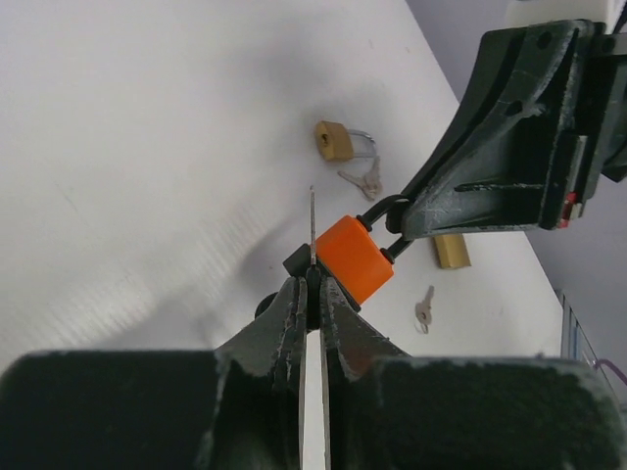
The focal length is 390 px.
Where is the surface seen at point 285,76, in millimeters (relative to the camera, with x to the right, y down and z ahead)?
(-21, -120, 283)

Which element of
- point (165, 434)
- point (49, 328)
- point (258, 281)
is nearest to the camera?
point (165, 434)

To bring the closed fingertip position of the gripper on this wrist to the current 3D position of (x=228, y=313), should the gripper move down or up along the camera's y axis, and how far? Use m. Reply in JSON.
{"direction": "down", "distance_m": 0.021}

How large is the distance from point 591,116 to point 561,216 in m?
0.051

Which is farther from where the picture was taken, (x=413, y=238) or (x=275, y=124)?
(x=275, y=124)

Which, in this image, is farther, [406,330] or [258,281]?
[406,330]

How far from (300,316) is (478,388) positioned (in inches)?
2.82

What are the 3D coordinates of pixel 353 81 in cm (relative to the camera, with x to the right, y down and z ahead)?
(3.6, -14.4, 35.0)

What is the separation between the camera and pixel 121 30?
19.9cm

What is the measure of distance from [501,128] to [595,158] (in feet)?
0.170

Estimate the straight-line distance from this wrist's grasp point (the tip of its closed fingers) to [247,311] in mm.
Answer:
70

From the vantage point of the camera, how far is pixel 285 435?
63 millimetres

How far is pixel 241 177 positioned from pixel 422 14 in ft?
1.507

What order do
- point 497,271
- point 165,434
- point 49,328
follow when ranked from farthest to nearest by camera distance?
point 497,271
point 49,328
point 165,434

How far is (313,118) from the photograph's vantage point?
29.3 cm

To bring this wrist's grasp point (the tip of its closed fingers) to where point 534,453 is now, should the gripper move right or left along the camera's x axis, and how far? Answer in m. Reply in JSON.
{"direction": "right", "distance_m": 0.017}

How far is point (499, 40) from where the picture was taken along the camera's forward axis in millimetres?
197

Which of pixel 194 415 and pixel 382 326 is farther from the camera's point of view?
pixel 382 326

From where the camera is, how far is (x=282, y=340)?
8.4cm

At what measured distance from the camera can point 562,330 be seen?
603 mm

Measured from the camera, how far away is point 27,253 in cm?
14.5

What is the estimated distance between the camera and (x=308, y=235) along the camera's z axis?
25.4 cm

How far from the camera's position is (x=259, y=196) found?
0.234 meters

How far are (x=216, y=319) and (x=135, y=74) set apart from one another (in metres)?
0.133

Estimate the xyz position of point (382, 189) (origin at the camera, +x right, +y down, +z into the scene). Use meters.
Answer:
(0.059, -0.042, 0.330)

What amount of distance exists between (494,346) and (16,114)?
1.418 ft

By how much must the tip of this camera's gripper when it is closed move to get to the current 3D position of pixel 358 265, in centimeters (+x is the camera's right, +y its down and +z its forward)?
(2.1, -0.5, 3.6)
